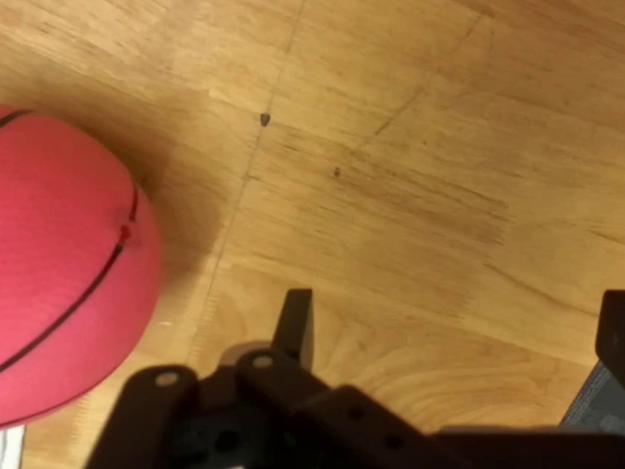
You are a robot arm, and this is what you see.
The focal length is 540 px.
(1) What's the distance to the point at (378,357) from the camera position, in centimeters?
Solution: Close to 30.3 cm.
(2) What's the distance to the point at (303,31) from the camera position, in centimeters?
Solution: Close to 23.6 cm.
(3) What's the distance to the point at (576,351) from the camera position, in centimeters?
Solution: Close to 30.5 cm.
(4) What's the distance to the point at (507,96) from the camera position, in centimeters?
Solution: Close to 24.8 cm.
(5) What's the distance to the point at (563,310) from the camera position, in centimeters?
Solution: Close to 29.4 cm.
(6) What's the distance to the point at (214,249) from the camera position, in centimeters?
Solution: Close to 27.5 cm.
